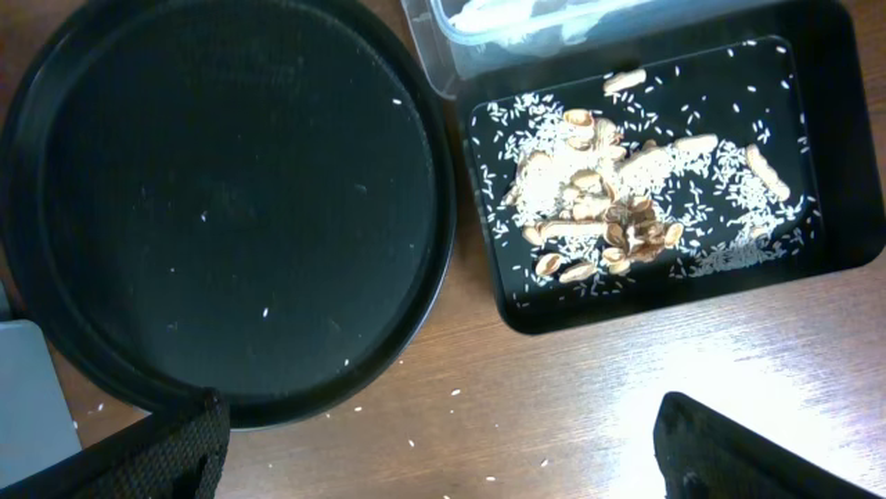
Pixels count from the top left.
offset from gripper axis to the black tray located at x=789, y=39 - 26 centimetres to the right, 7 centimetres up
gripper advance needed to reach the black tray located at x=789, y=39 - 30 centimetres
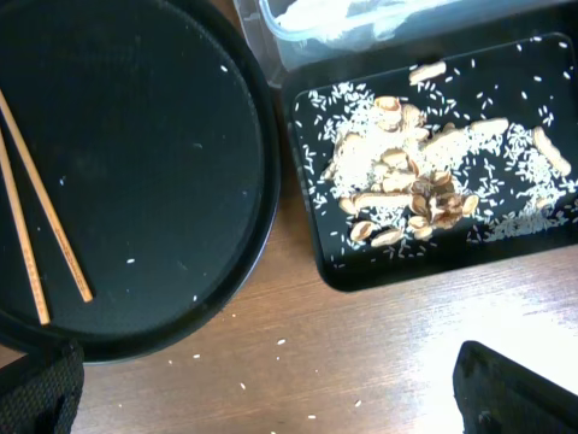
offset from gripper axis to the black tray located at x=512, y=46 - 22 centimetres to the right, 7 centimetres up
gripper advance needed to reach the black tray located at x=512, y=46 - 30 centimetres
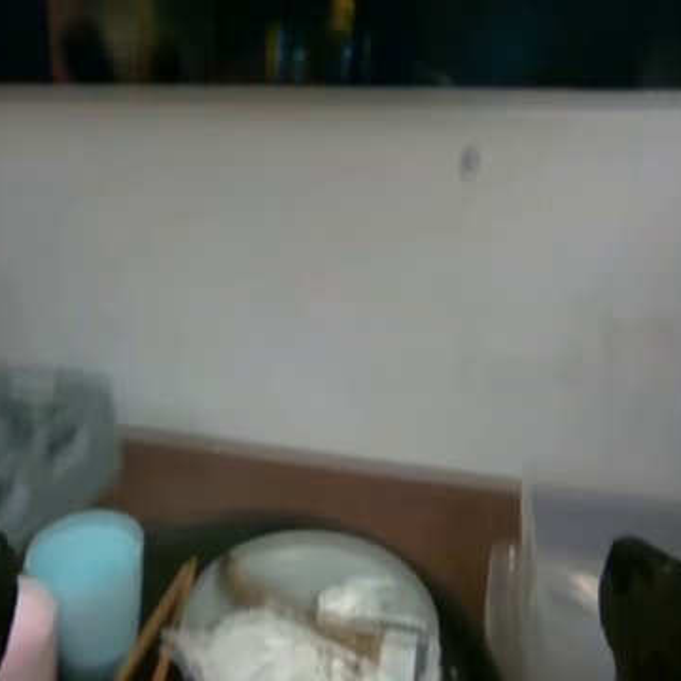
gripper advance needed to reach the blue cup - 26 centimetres
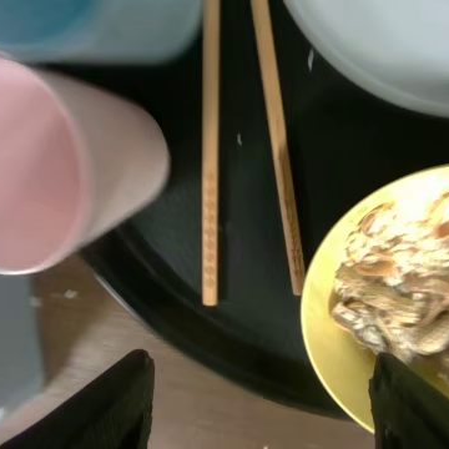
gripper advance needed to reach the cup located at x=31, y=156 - 9 centimetres
